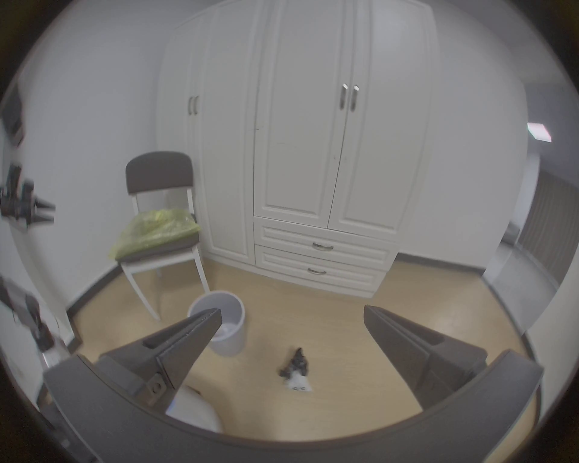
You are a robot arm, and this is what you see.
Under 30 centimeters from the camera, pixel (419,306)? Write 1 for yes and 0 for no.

0

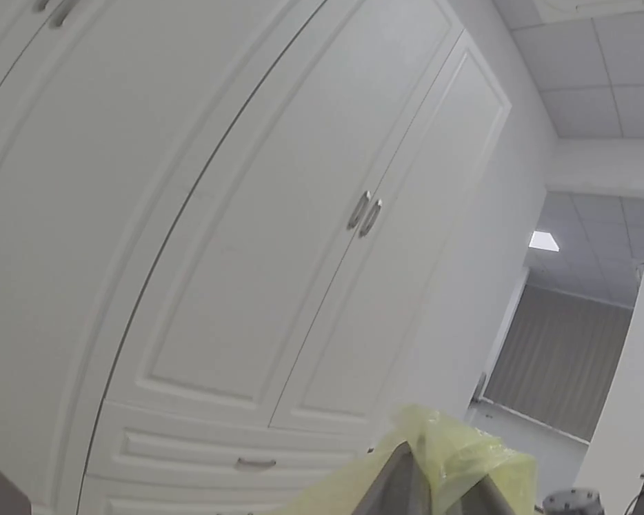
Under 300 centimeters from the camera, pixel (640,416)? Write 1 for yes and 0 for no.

1

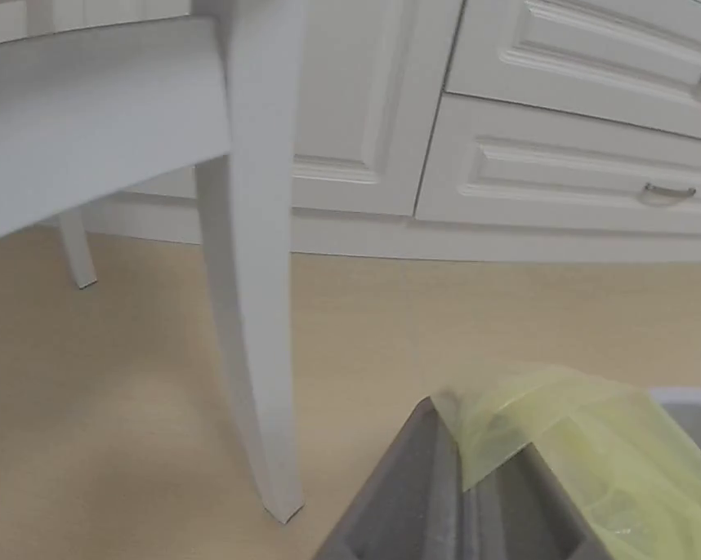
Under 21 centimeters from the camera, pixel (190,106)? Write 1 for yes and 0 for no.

1

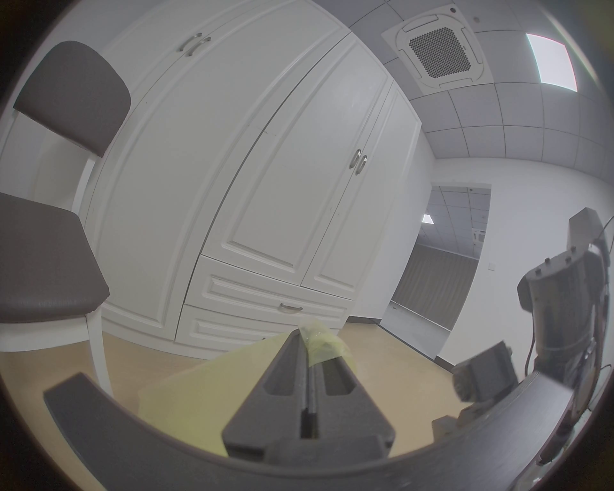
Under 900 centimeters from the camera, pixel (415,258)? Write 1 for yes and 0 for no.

1

